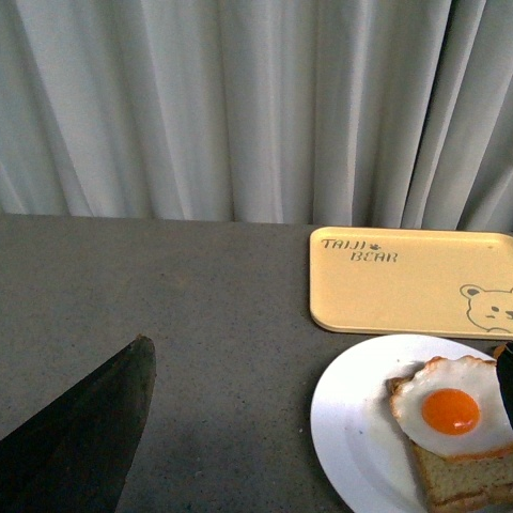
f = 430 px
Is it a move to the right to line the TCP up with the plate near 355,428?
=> Yes
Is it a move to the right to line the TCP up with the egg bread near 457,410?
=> Yes
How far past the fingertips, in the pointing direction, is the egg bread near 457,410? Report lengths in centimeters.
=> Still 15.6 centimeters.
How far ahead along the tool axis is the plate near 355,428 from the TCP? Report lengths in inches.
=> 6.5 inches more.
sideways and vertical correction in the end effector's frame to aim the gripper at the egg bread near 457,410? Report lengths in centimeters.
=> Move the gripper 12.9 centimeters right and 20.2 centimeters down.
